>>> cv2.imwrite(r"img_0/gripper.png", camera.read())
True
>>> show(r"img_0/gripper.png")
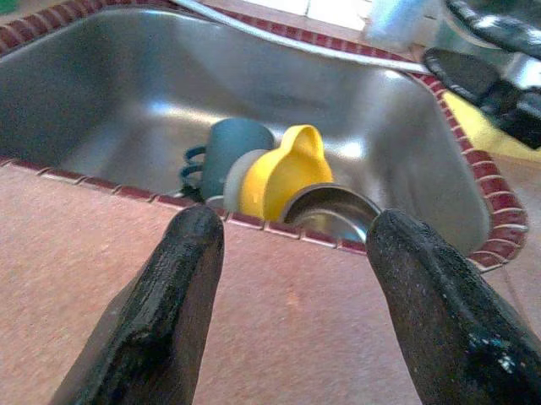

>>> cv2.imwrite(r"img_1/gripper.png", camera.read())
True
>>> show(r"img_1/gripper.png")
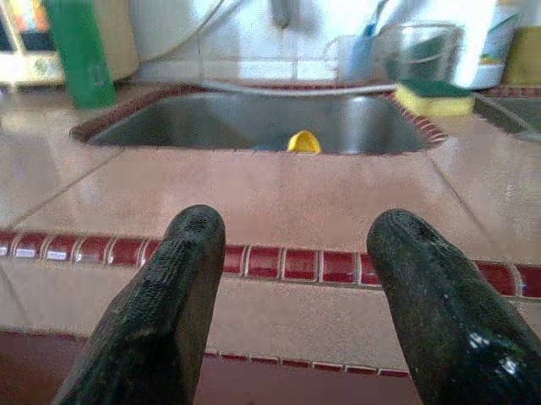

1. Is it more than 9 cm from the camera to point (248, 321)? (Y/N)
Y
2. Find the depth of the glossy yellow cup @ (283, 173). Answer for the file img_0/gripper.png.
approximately 33 cm
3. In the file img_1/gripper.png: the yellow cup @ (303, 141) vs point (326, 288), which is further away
the yellow cup @ (303, 141)
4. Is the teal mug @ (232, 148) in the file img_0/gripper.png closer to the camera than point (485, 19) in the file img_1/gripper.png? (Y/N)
Y
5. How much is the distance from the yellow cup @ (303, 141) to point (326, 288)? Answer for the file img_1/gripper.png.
approximately 33 cm
